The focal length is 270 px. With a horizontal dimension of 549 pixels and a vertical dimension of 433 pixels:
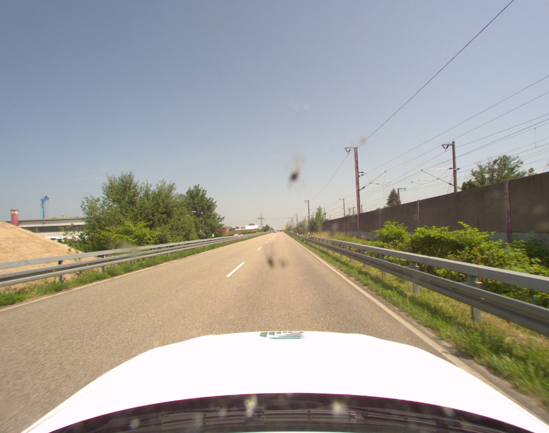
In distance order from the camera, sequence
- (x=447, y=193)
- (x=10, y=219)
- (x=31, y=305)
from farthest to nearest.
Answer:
(x=10, y=219)
(x=447, y=193)
(x=31, y=305)

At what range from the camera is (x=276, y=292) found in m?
6.53

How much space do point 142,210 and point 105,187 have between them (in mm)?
3482

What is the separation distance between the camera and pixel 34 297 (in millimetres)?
6775

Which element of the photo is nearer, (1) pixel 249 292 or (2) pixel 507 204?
(1) pixel 249 292

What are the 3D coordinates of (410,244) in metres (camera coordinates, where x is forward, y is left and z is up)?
(11.84, -5.97, -1.24)

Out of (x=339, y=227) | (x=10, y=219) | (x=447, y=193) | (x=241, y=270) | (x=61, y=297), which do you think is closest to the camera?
(x=61, y=297)

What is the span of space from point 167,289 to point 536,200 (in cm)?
1354

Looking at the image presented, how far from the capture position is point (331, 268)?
34.5 ft

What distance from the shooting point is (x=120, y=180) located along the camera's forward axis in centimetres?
2205

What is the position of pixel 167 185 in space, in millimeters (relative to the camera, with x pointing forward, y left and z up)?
(23503, 9181, 2573)

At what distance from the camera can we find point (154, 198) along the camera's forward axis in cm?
2238

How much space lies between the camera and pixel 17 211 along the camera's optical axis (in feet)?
215

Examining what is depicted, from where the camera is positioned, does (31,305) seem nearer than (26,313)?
No

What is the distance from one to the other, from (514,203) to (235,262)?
12.4 m

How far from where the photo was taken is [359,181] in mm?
34096

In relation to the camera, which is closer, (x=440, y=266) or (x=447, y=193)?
(x=440, y=266)

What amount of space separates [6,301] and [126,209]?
16.3 metres

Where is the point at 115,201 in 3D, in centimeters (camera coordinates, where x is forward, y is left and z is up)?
(2129, 1236, 115)

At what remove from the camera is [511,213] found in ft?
37.6

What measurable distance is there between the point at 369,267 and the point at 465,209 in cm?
813

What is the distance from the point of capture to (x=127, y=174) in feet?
73.4

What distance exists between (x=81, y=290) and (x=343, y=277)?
7609 mm
